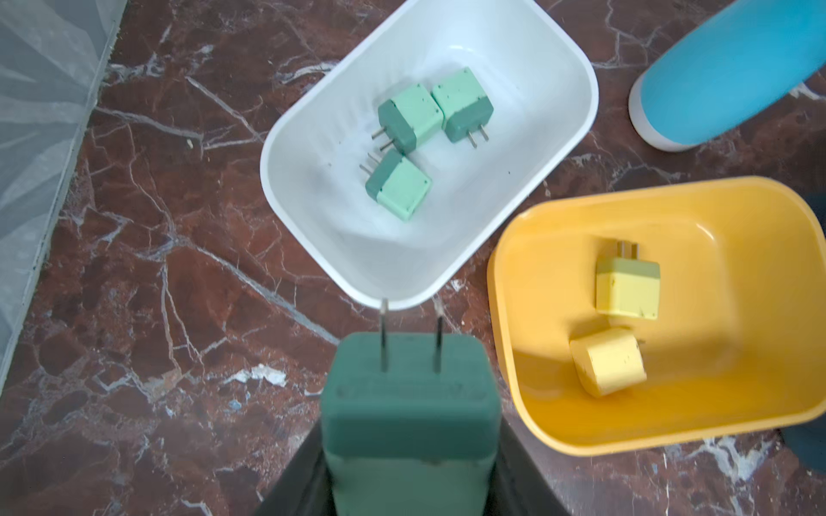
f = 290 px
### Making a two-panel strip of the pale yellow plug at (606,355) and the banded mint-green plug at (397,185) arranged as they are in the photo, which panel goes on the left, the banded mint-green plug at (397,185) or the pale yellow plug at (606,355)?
the banded mint-green plug

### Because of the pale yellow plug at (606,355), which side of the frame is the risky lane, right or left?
right

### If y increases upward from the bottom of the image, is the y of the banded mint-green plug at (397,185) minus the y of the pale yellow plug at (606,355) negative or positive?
positive

